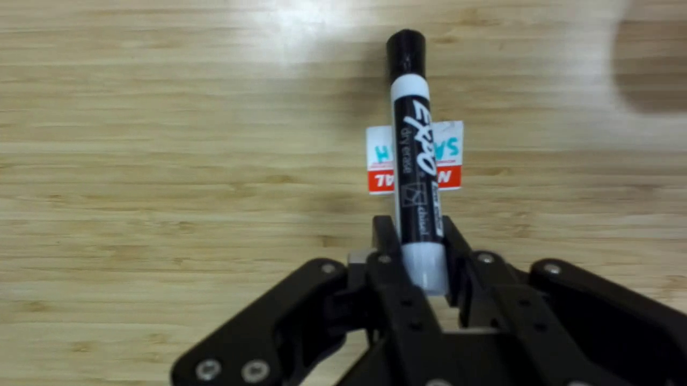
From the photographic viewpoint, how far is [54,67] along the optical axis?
0.652ft

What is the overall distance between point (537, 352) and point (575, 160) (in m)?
0.162

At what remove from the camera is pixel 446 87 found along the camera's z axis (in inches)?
7.71

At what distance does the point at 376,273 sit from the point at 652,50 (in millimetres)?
178

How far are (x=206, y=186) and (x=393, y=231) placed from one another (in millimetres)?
119

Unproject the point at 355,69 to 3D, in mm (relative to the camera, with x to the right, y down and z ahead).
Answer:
(5, -62, 194)

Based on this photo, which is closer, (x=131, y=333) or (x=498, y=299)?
(x=498, y=299)

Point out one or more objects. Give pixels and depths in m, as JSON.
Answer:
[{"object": "black marker", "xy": [415, 145], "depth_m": 0.161}]

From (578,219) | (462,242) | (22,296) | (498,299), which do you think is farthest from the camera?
(22,296)

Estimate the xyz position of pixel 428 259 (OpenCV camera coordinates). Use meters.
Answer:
(0.031, 0.024, 0.144)

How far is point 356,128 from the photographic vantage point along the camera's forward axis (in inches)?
8.05

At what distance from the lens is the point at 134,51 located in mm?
194

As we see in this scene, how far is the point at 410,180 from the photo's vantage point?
15.6 cm

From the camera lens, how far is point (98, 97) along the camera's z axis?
20.3cm

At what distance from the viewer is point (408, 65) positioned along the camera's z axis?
0.566 feet

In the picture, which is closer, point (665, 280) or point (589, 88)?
point (589, 88)

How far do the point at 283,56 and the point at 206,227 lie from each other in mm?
107

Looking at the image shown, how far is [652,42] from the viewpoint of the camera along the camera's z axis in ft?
0.608
